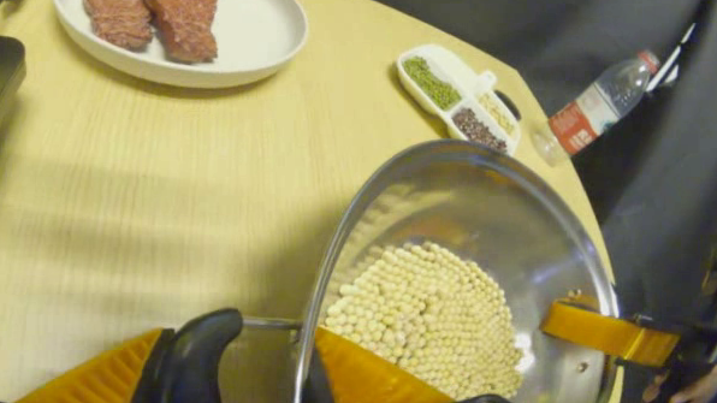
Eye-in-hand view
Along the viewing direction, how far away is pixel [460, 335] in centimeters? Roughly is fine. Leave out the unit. 24
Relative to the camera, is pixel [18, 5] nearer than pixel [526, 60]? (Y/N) Y.
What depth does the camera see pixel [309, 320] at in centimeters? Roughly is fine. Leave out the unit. 12
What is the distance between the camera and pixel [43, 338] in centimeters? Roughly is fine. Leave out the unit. 12
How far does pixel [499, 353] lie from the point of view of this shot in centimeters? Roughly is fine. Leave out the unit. 26
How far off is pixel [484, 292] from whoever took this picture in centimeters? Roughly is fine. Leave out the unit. 28
